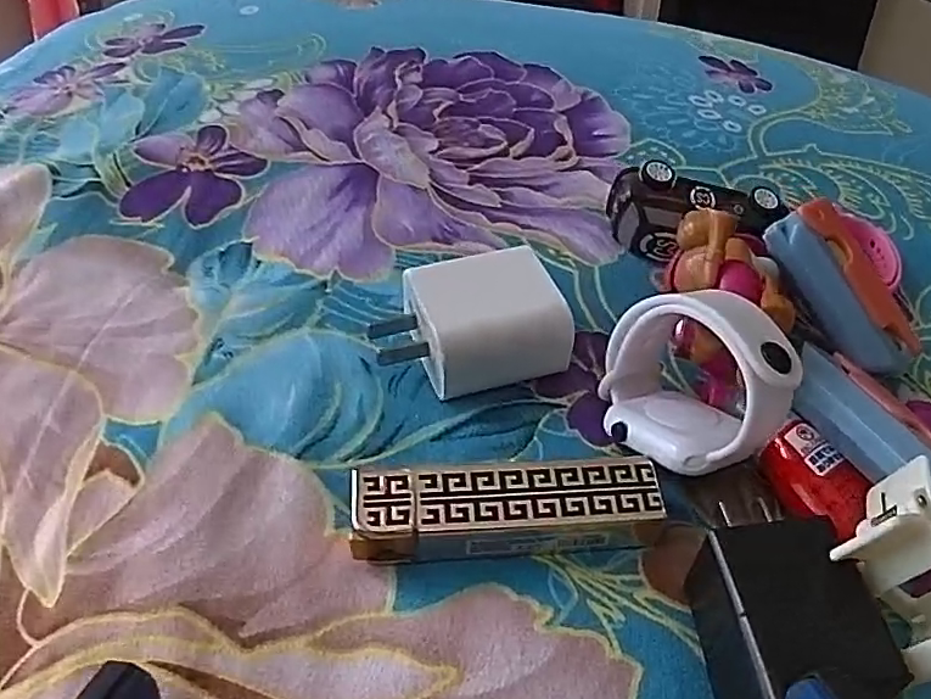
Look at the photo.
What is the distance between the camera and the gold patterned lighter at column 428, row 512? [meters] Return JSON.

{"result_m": 0.184}

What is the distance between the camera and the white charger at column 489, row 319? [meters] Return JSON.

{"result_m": 0.215}

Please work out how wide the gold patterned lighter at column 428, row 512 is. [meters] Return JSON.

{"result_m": 0.024}

